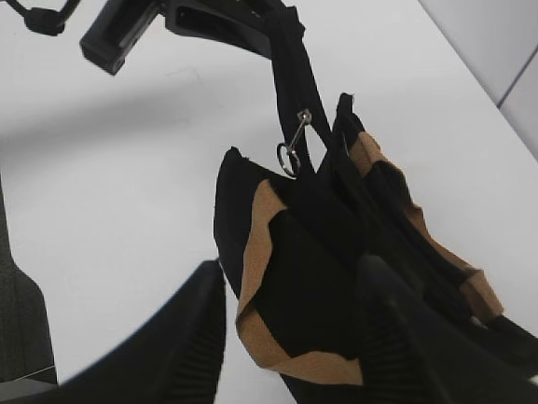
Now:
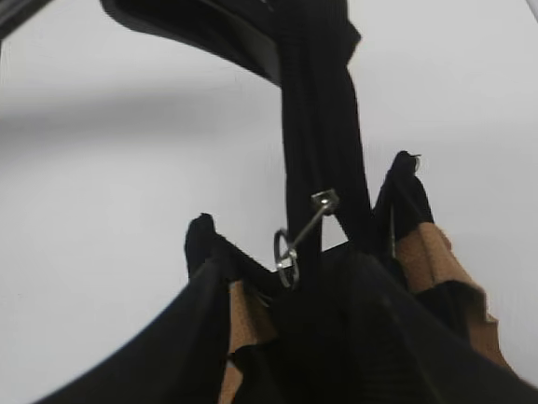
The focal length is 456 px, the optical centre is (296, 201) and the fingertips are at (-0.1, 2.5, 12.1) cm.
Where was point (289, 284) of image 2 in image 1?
[293, 172]
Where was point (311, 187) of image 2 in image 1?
[295, 110]
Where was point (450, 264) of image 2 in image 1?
[379, 154]
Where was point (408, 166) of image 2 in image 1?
[348, 102]
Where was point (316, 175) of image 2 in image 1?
[297, 102]
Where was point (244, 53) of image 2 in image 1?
[247, 44]
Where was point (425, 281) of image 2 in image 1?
[367, 166]
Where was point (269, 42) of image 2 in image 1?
[263, 36]
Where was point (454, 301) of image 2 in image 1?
[387, 180]
